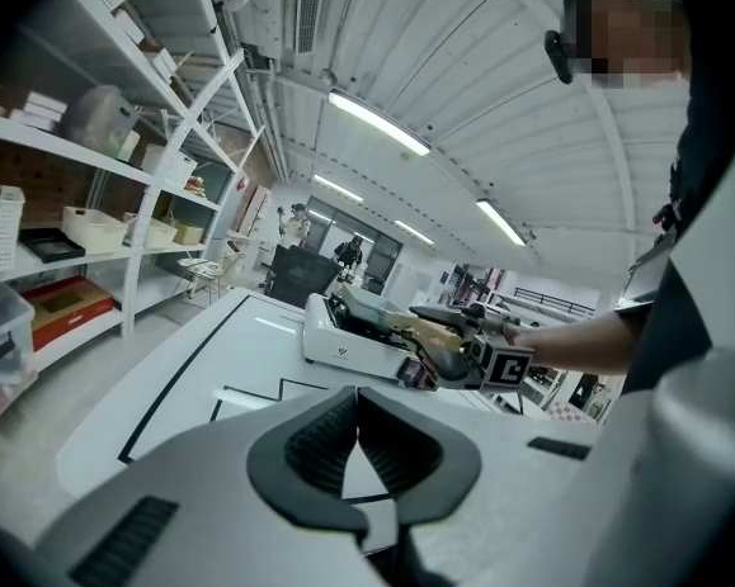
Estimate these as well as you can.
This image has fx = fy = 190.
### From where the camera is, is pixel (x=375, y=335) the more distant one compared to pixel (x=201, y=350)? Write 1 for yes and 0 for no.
1

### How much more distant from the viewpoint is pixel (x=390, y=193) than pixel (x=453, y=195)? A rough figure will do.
1.0 m

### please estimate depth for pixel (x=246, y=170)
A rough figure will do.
2.8 m

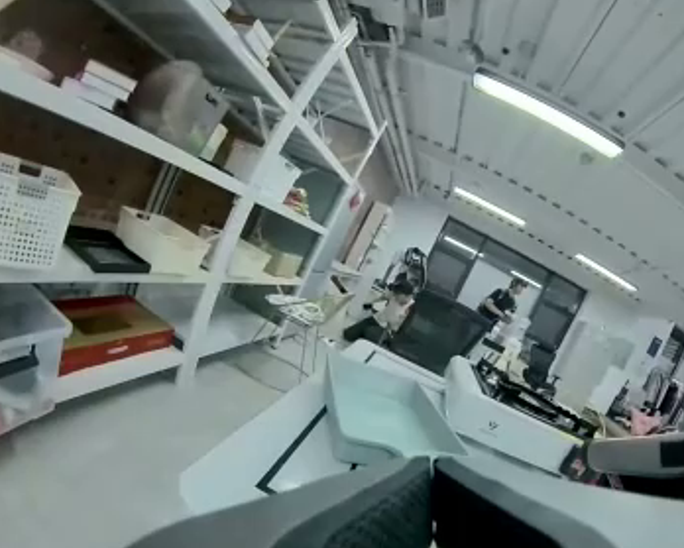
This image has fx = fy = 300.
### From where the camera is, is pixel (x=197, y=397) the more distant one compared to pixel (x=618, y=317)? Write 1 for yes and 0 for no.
0

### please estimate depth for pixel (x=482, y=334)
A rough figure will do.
1.6 m

